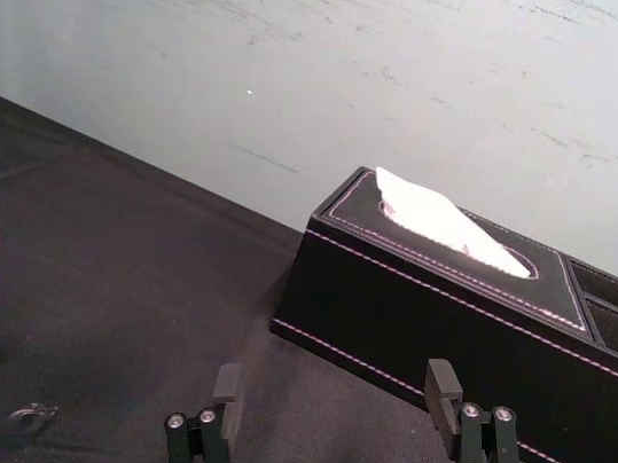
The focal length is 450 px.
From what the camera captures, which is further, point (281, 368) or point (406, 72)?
point (406, 72)

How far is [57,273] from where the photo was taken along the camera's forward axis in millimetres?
297

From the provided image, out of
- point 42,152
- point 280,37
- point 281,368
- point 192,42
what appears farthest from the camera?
point 192,42

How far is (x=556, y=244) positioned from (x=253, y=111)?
0.473 m

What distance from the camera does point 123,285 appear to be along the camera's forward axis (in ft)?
1.004

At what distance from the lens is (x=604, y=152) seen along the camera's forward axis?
21.67 inches

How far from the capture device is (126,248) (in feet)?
1.125

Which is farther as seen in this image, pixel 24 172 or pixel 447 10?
pixel 447 10

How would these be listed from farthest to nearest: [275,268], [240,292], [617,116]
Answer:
[617,116] → [275,268] → [240,292]

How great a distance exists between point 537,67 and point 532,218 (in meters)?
0.193

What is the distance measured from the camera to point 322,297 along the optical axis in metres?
0.288

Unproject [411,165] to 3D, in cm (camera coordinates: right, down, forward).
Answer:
(14.4, -9.3, 64.0)

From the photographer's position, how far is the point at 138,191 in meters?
0.418

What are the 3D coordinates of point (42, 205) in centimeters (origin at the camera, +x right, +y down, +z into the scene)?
(-21.1, -2.0, 35.5)

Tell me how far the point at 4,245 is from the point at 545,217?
60.2cm

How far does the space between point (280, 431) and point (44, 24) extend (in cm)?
81.8

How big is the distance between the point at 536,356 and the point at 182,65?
2.123ft

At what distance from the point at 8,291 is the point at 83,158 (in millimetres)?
203

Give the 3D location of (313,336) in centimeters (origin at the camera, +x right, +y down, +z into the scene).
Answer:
(0.3, 7.0, 30.2)

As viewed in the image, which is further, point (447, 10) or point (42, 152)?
point (447, 10)

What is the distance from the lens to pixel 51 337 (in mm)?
252

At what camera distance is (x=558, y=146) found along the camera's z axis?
1.855 feet

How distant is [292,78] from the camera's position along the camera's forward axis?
654 millimetres
